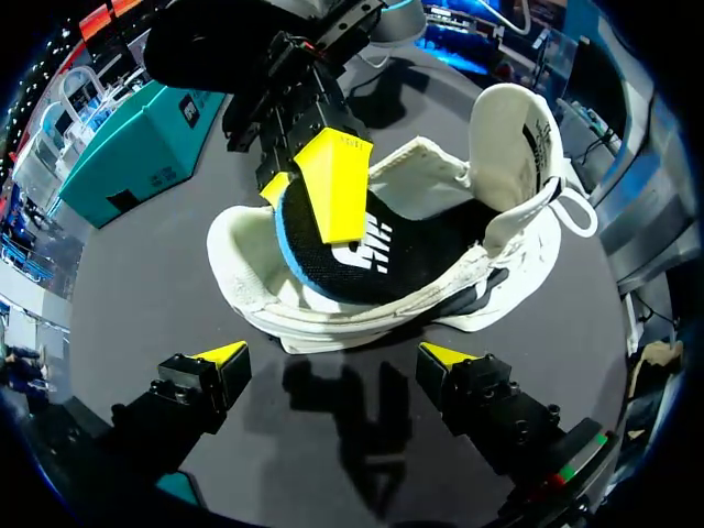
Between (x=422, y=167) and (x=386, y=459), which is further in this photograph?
(x=386, y=459)

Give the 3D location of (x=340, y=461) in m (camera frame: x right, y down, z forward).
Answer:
(-0.004, 0.161, 0.139)

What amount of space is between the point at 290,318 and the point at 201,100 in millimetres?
446

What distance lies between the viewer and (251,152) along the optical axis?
0.286m

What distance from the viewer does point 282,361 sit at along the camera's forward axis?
177mm

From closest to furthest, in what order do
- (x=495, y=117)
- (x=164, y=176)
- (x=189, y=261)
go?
(x=495, y=117) → (x=189, y=261) → (x=164, y=176)

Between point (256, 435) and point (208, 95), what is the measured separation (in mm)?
546

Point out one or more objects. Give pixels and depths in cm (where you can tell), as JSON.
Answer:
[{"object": "tongue", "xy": [515, 130]}, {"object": "insole", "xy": [330, 259], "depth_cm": 8.5}]

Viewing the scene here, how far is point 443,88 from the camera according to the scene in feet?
1.142

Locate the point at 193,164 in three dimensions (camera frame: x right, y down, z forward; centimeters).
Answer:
(-23.5, -15.3, 28.1)

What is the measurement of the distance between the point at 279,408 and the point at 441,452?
14.3 centimetres

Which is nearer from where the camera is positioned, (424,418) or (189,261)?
(424,418)

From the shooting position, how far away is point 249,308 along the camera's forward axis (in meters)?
0.097

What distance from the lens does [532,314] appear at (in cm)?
17.2

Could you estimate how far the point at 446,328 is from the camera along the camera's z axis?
0.178 meters

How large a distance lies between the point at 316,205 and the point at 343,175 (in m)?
0.014

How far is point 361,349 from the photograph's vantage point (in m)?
0.178

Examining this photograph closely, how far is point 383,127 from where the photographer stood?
11.33 inches
